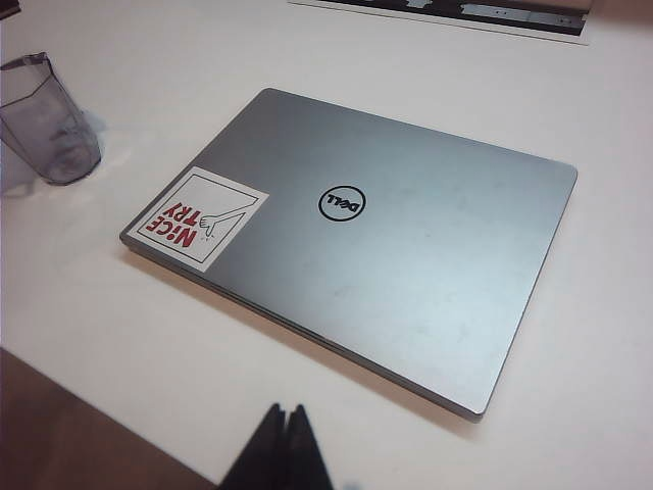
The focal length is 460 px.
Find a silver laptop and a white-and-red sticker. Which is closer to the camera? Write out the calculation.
Silver laptop: pixel (389, 239), depth ~ 36.5 cm
White-and-red sticker: pixel (194, 222), depth ~ 40.3 cm
Compare the depths: 36.5 < 40.3
Answer: silver laptop
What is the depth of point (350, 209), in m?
0.39
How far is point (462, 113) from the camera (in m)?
0.47
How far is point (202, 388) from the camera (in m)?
0.33
